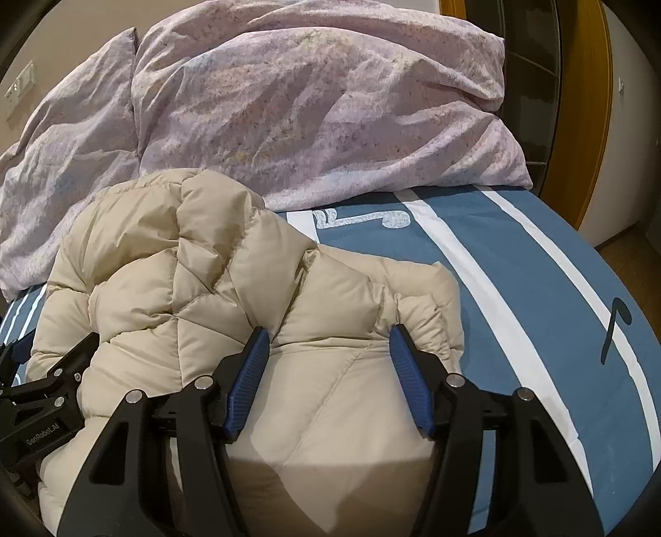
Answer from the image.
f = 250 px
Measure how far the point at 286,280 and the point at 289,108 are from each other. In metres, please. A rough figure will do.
0.21 metres
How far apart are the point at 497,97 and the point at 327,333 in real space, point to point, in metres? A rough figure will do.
0.41 metres
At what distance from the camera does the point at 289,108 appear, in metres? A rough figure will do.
0.22 metres
